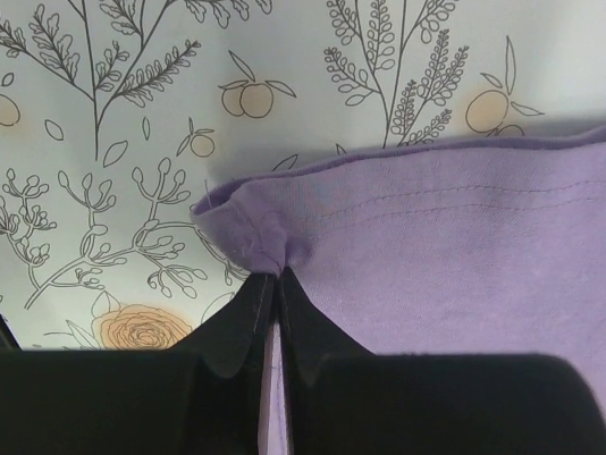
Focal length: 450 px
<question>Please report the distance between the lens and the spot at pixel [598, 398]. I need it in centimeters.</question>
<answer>19.0cm</answer>
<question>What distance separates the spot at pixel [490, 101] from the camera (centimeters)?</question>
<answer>11.6cm</answer>
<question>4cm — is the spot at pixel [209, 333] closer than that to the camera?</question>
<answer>No</answer>
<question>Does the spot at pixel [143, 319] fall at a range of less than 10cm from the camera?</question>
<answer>No</answer>
